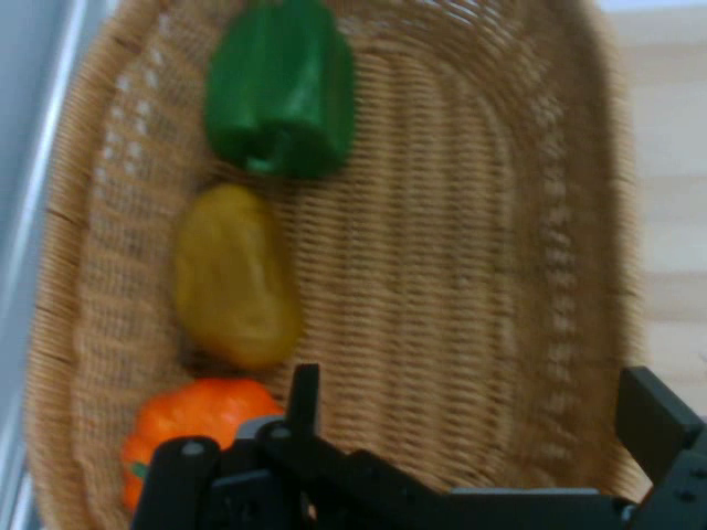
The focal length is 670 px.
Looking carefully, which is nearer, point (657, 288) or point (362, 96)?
point (657, 288)

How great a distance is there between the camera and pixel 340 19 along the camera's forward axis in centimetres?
37.6

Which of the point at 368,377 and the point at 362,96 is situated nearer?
the point at 368,377

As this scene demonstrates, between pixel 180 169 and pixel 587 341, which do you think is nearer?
pixel 587 341

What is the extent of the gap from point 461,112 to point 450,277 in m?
0.091

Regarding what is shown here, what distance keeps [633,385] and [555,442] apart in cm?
15.3

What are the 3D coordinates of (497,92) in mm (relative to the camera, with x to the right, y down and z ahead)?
(75, -90, 352)

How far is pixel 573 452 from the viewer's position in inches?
11.38

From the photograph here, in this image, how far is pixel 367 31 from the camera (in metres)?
0.378

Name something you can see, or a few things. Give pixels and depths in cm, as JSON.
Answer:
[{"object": "orange-red pepper", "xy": [193, 426], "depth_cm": 30.9}, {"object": "yellow pepper", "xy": [234, 276], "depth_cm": 31.5}, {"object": "green pepper", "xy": [283, 94], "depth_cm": 31.4}]

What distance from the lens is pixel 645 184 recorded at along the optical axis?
336 mm

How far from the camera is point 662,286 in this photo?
32.3cm

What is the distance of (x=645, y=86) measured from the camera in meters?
0.347

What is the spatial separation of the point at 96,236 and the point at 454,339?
190mm

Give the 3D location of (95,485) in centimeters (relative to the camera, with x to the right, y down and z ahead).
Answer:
(-12.3, 10.6, 32.1)

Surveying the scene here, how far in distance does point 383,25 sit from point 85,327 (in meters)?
0.226

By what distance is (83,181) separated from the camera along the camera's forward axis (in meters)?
0.340

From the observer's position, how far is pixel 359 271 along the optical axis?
35.5cm
